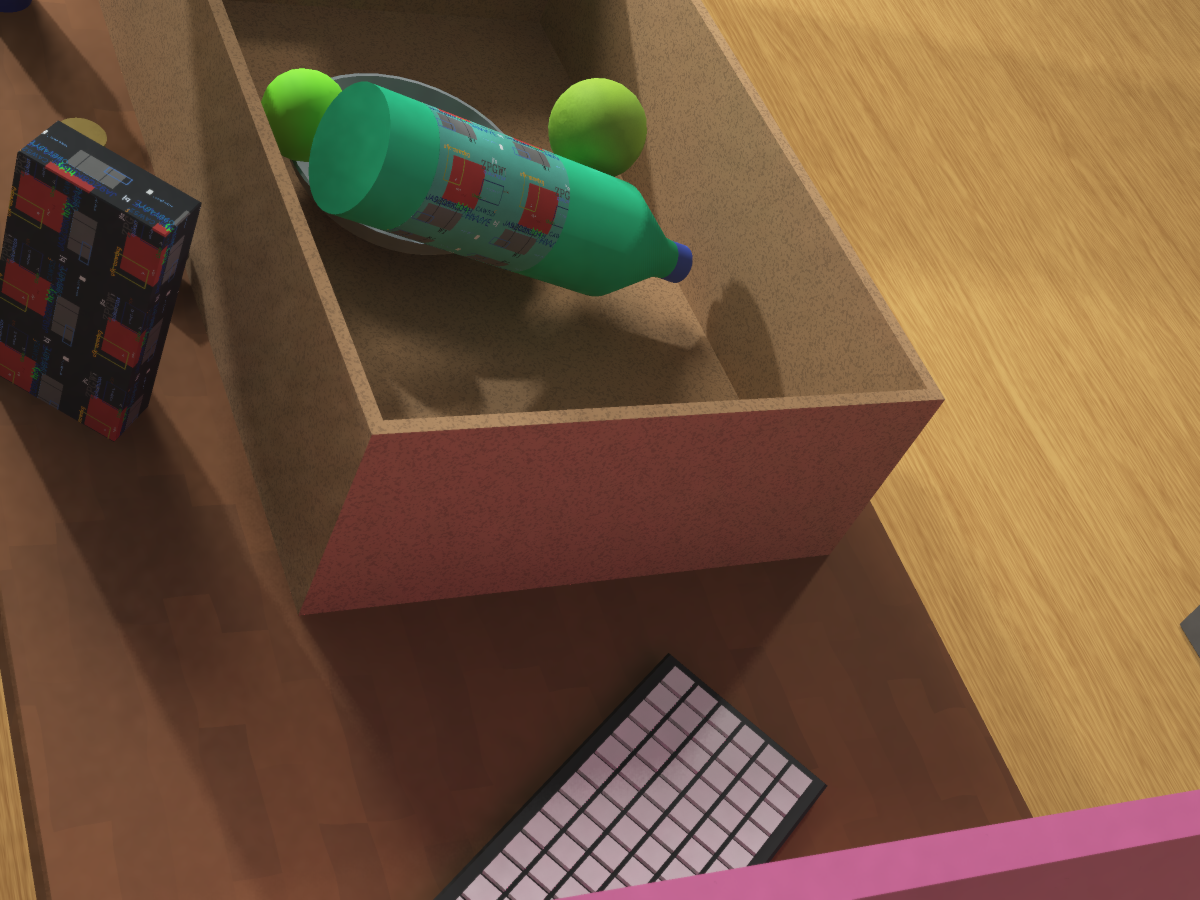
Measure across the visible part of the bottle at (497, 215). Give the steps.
Real size ≈ 8.5 cm
Endpoints: (482, 261), (522, 141)
Apparent size = √((522 - 482)² + (261 - 141)²) = 126 px
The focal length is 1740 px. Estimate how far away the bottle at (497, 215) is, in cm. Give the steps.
Distance from the camera = focal length · real size / apparent size = 1740 · 8.5 / 126 = 117.4 cm
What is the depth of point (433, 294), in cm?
127.1
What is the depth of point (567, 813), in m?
1.00
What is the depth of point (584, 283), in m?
1.25
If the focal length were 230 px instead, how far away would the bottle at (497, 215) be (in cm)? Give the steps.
Distance from the camera = focal length · real size / apparent size = 230 · 8.5 / 126 = 15.5 cm
